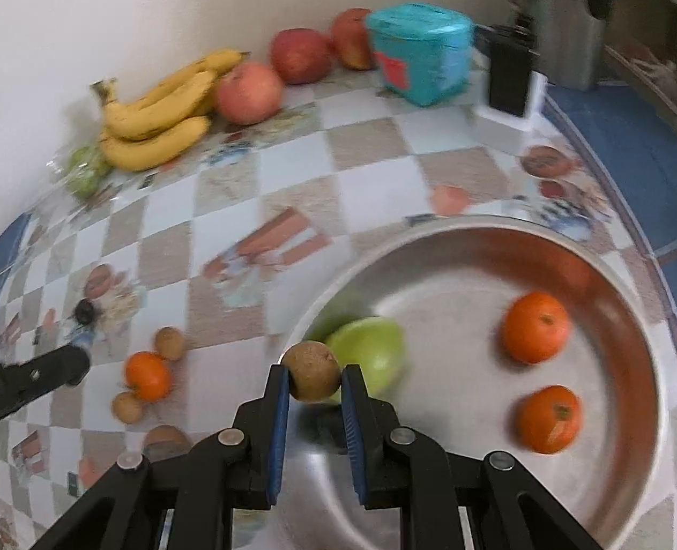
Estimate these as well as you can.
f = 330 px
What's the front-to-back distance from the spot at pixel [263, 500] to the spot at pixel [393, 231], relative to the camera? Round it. Looks like 16cm.
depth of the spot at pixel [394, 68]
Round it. 27cm.
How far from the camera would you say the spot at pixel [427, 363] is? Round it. Its depth is about 18cm.
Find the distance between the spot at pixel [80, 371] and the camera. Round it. Estimated at 14cm.
